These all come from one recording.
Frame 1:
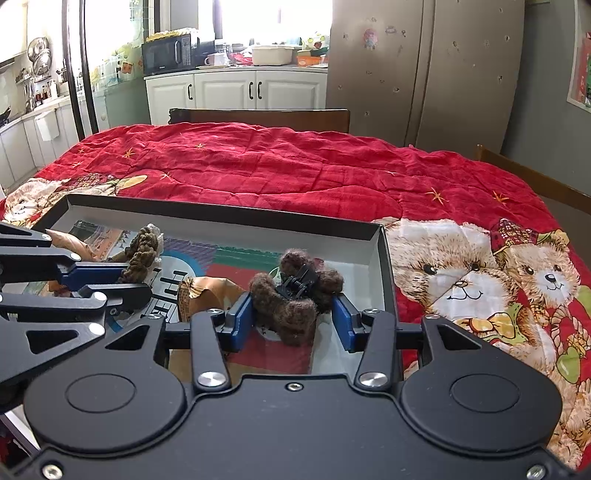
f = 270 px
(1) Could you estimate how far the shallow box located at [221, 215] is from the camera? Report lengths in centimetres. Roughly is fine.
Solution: 21 centimeters
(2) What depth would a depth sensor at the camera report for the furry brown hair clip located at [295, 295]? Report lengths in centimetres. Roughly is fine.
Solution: 15 centimeters
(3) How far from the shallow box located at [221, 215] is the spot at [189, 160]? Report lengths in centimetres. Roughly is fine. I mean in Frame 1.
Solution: 20 centimeters
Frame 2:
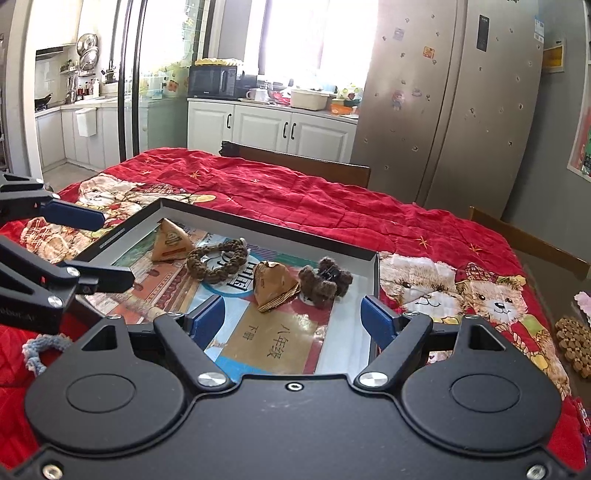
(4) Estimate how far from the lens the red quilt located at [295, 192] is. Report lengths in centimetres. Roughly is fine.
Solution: 55 centimeters
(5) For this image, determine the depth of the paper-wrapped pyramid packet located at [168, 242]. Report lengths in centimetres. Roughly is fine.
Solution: 30 centimeters
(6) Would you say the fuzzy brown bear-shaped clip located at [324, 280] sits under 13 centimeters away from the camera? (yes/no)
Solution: no
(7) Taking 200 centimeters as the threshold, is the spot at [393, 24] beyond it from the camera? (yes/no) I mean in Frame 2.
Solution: no
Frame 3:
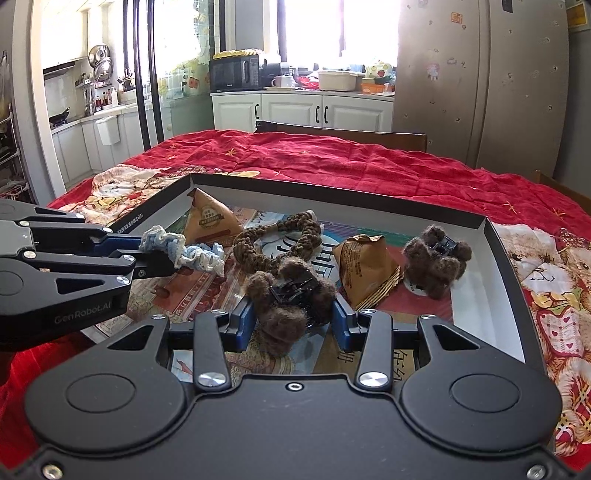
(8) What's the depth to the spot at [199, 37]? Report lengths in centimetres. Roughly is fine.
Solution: 174 centimeters
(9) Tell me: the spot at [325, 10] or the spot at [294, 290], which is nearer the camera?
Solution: the spot at [294, 290]
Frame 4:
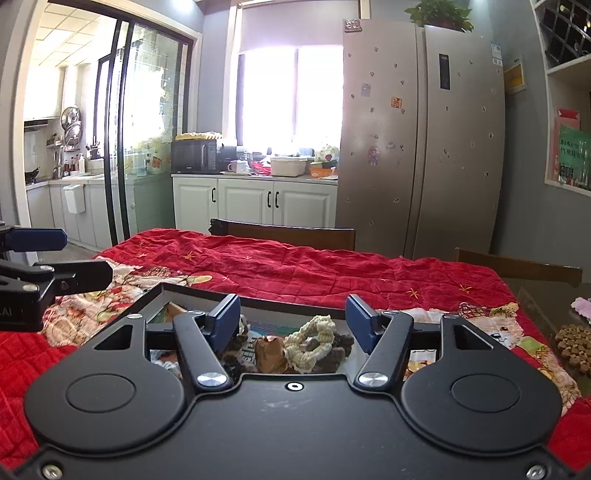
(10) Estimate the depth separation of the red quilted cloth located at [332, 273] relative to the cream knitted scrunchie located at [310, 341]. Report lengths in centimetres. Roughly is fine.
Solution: 25 centimeters
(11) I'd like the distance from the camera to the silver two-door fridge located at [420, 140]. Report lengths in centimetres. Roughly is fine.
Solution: 124 centimeters
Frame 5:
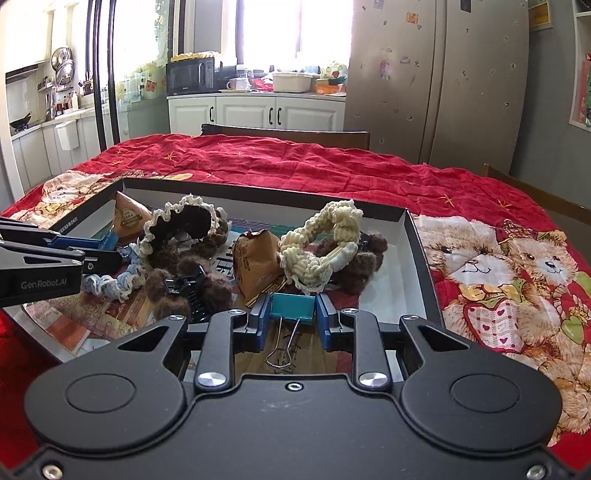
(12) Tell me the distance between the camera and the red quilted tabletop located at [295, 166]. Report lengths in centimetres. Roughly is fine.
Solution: 41 centimeters
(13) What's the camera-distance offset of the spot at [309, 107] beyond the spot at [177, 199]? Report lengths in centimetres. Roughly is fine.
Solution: 132 centimeters
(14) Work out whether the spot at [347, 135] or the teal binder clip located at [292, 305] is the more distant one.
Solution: the spot at [347, 135]
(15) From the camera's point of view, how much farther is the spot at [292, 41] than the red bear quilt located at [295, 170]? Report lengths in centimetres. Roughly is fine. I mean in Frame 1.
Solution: 126 centimeters
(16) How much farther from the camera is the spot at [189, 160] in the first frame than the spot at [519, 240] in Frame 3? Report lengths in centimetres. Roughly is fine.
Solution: 13 centimeters
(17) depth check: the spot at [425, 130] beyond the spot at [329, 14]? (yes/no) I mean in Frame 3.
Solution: no
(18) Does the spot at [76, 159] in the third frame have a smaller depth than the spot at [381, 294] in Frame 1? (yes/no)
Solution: no
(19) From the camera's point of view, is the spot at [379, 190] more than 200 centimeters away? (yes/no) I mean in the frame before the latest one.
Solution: no
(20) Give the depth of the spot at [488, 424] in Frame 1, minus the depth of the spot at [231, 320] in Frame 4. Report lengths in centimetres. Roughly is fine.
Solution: -8 centimeters
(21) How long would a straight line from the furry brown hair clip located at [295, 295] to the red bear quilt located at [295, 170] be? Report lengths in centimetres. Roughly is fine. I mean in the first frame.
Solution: 22 centimeters
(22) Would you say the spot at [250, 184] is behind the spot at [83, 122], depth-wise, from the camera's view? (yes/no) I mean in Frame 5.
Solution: no
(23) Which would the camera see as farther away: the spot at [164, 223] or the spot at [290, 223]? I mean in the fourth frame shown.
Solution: the spot at [164, 223]
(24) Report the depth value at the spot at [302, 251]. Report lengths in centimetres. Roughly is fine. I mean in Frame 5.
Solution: 19 centimeters
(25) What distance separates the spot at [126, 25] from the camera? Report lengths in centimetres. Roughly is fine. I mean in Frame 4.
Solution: 130 centimeters
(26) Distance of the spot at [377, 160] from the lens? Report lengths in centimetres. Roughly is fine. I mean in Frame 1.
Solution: 38 centimeters
